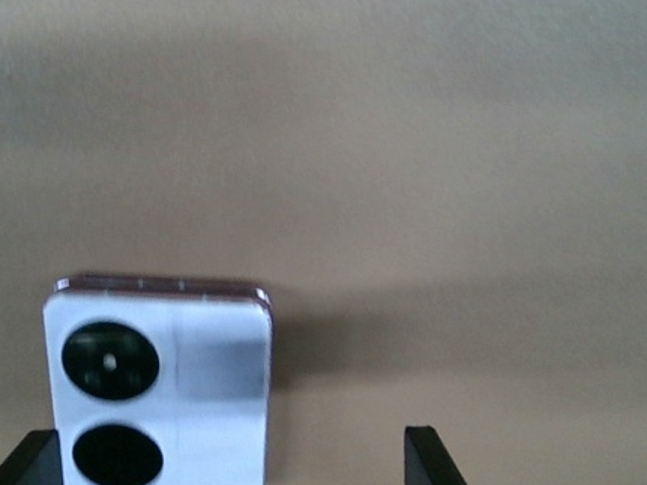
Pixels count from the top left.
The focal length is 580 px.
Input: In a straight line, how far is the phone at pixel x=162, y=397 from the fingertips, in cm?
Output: 3
